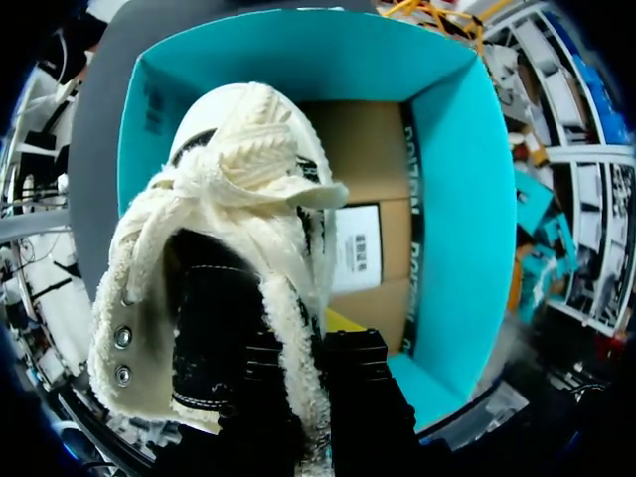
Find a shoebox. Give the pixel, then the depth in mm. 446,199, 200 mm
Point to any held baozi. I don't see any held baozi in this image.
